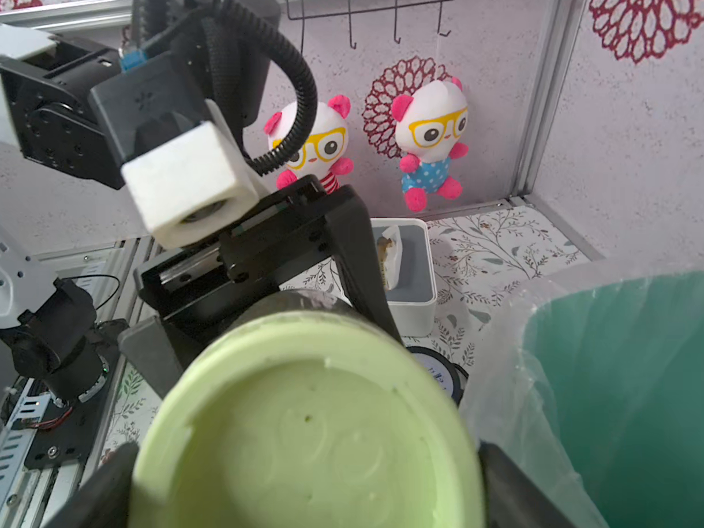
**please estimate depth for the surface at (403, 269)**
~0.562 m

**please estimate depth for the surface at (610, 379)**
~0.266 m

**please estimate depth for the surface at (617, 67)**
~0.595 m

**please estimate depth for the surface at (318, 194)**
~0.185 m

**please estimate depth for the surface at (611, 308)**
~0.236 m

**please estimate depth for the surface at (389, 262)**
~0.574 m

